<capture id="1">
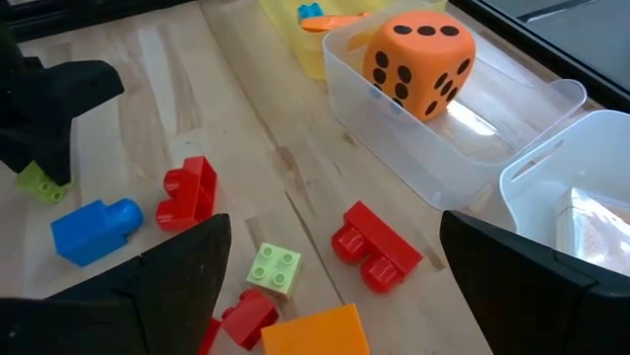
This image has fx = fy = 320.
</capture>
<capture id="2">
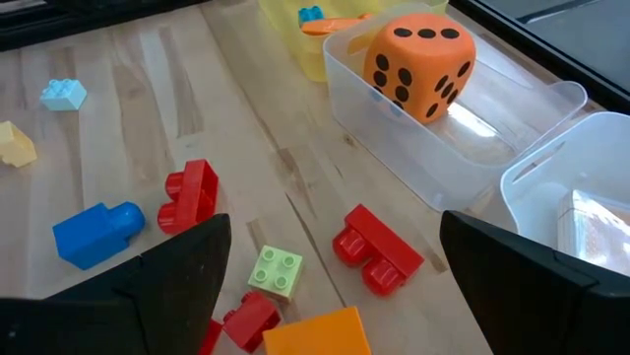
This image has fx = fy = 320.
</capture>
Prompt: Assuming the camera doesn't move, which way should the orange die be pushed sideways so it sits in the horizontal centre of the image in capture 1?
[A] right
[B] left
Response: B

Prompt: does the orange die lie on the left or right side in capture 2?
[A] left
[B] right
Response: B

